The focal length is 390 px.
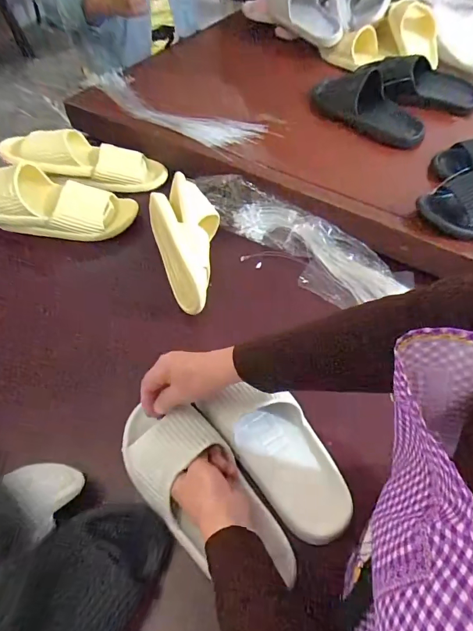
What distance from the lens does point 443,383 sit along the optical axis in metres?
0.261

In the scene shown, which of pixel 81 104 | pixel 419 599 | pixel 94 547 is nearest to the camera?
pixel 419 599

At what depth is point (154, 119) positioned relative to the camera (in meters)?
0.828

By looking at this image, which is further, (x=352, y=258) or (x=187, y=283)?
(x=352, y=258)

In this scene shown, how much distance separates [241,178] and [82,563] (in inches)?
24.68

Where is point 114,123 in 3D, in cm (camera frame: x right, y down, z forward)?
(-26.3, -41.4, 85.9)

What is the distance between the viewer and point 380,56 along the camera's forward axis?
105.5 cm

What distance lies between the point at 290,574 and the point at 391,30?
1.224m

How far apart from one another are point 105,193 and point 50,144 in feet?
0.482

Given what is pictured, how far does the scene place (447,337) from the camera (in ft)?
0.782

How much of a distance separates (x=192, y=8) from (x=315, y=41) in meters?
0.390

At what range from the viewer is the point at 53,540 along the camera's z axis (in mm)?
420

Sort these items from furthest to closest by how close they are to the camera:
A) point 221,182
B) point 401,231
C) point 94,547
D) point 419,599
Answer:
point 221,182, point 401,231, point 94,547, point 419,599

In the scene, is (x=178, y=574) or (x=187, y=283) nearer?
(x=178, y=574)

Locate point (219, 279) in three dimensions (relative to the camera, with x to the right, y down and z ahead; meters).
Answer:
(-0.029, -0.063, 0.695)

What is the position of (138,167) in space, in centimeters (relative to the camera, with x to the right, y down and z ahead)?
(-21.1, -32.0, 85.9)

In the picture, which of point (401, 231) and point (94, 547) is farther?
point (401, 231)

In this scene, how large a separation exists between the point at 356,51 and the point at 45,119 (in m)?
2.079

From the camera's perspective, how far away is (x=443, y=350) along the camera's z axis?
0.247 metres

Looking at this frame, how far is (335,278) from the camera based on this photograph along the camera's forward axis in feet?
2.195

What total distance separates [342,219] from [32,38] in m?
2.419

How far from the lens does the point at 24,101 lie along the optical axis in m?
2.289

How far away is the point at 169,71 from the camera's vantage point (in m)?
1.056
